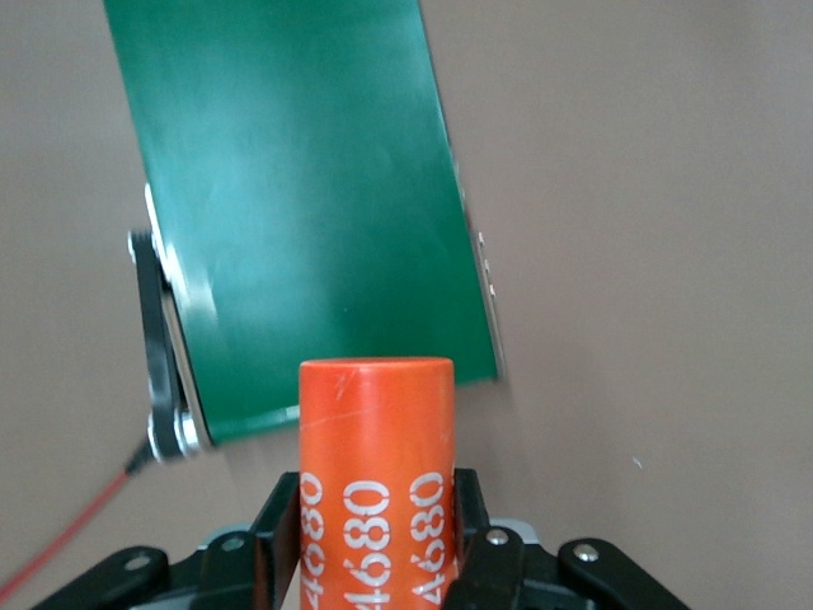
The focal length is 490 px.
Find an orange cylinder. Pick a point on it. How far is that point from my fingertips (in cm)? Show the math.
Where the fingertips would meet: pixel (379, 496), depth ≈ 16.4 cm
Orange cylinder: pixel (376, 416), depth ≈ 12.9 cm
Forward = object depth - fingertip depth = 12.9 - 16.4 = -3.5 cm
Right of the fingertips ≈ 0.1 cm
Down from the fingertips ≈ -3.5 cm
Total distance = √(forward² + right² + down²) = √((-3.5)² + 0.1² + (-3.5)²) = 5.0 cm
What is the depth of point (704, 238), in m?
0.344
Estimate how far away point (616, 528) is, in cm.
34.0
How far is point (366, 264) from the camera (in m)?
0.249
